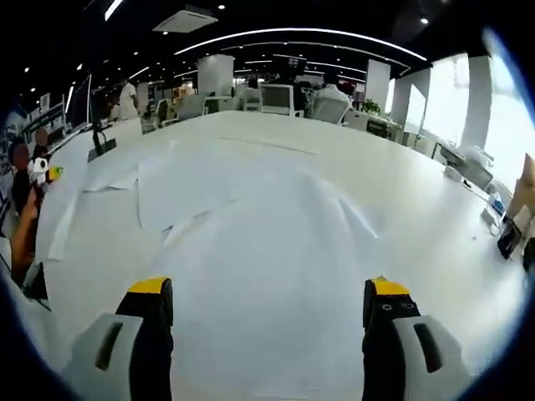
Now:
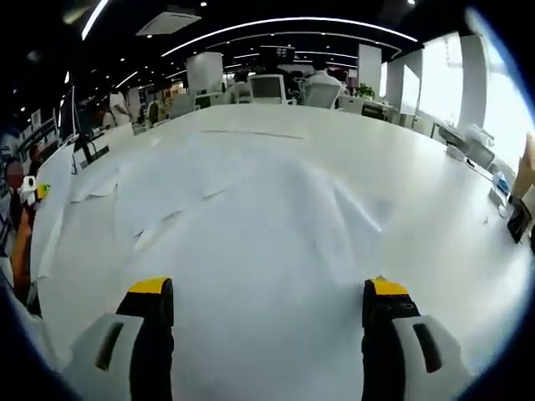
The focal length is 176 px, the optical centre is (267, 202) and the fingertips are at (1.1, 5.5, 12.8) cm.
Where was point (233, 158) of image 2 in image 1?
[250, 166]
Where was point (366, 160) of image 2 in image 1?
[370, 177]
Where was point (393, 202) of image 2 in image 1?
[391, 215]
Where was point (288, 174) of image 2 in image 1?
[300, 185]
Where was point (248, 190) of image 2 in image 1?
[264, 197]
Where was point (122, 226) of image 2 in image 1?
[146, 221]
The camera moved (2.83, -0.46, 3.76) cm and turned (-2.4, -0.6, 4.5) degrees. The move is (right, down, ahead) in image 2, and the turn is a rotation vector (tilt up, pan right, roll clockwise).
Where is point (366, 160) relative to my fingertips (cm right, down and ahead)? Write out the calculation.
Match in image 1: (370, 177)
Lens distortion: too large to triangulate
Depth by eye ~ 28.1 cm
Right of the camera ~ 18.1 cm
Down from the camera ~ -7.8 cm
From the fingertips = (right, down, depth) - fingertips = (18.1, -7.8, 28.1) - (1.1, 5.5, 12.8) = (17.0, -13.3, 15.3) cm
If I closed now, would that point be between the fingertips? no
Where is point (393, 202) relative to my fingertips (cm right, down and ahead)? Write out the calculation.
Match in image 1: (391, 215)
Lens distortion: too large to triangulate
Depth by eye ~ 18.6 cm
Right of the camera ~ 16.2 cm
Down from the camera ~ -0.1 cm
From the fingertips = (right, down, depth) - fingertips = (16.2, -0.1, 18.6) - (1.1, 5.5, 12.8) = (15.1, -5.6, 5.8) cm
If I closed now, would that point be between the fingertips? no
